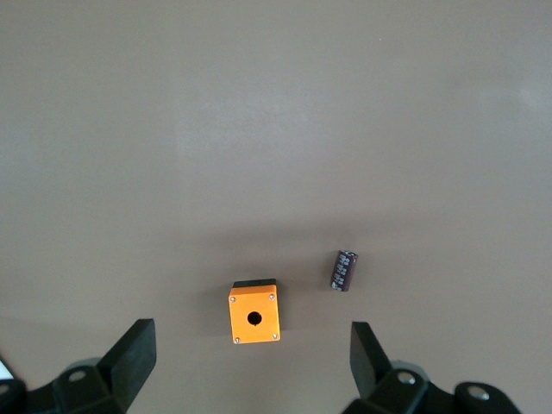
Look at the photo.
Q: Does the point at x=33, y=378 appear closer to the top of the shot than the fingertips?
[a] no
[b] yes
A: a
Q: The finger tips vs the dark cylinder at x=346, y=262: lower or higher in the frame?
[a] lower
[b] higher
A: a
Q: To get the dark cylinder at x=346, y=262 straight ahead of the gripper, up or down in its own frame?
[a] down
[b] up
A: a
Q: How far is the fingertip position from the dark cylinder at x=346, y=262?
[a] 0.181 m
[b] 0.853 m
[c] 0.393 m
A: c
